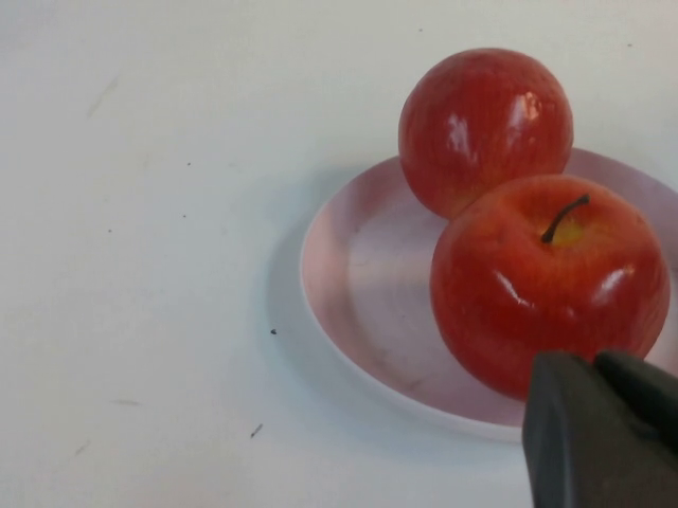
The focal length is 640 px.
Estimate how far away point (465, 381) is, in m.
0.26
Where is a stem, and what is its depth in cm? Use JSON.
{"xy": [585, 200], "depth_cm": 21.8}
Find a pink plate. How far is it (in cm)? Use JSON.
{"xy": [371, 238], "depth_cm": 32.8}
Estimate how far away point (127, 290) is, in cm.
31.7
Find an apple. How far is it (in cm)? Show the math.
Location: (552, 265)
Edges: (435, 319), (656, 240)
Span in pixels = sqrt((656 - 435)^2 + (319 - 240)^2) = 235 px
Actual span ≈ 7.7 cm
Distance from the camera = focal length * actual span / span in pixels = 640 * 7.7 / 235 = 21.0 cm
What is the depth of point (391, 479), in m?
0.23
